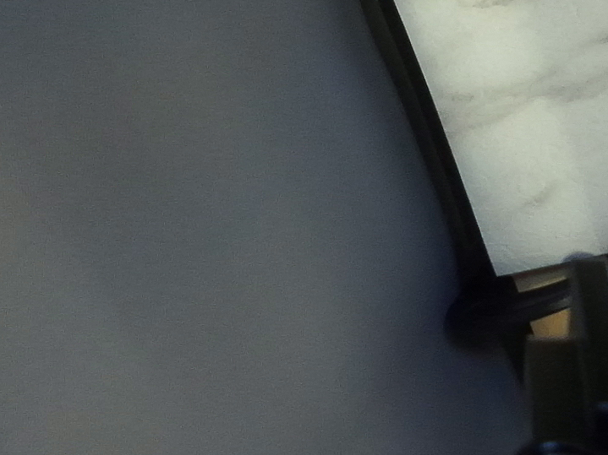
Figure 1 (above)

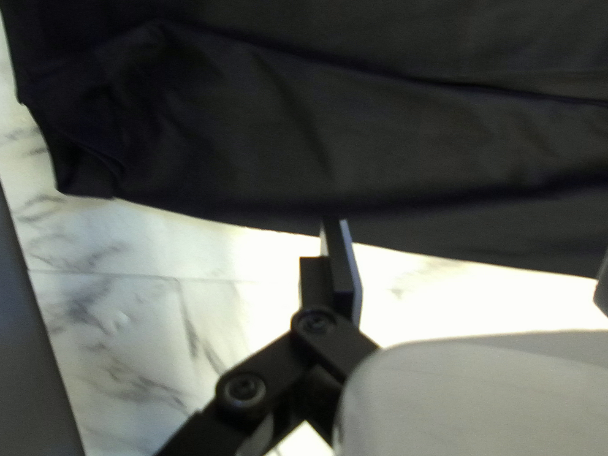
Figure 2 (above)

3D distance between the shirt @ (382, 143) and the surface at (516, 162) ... 7.6 cm
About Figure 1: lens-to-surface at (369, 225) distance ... 57.0 cm
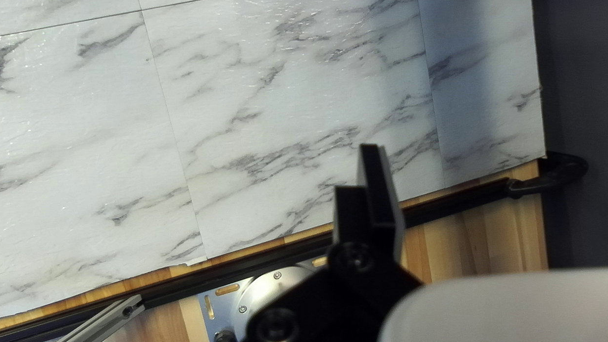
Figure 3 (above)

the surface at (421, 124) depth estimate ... 62.5 cm
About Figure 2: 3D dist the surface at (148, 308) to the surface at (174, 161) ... 13.8 cm
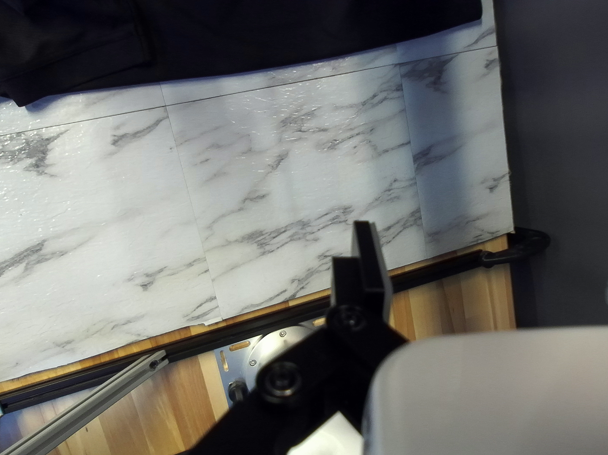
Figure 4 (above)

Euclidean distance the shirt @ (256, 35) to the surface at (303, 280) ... 31.6 cm
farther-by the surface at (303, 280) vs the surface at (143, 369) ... 7.9 cm
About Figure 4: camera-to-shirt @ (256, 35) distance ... 53.1 cm
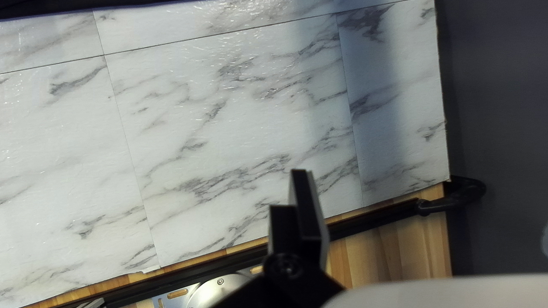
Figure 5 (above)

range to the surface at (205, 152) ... 56.8 cm
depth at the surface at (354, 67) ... 62.5 cm
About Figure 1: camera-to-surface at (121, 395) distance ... 38.5 cm
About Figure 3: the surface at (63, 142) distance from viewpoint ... 52.0 cm
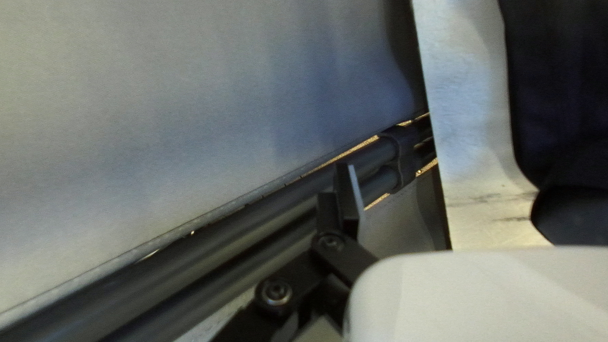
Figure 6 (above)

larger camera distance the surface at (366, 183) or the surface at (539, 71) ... The surface at (366, 183)
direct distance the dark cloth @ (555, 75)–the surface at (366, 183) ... 12.2 cm
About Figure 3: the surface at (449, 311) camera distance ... 7.5 cm
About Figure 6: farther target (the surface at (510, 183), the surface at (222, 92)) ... The surface at (510, 183)
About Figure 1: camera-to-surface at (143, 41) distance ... 44.4 cm
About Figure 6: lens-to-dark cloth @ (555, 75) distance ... 18.5 cm
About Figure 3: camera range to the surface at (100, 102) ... 52.2 cm
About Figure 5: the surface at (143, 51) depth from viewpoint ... 52.9 cm
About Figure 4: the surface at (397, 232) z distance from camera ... 63.1 cm
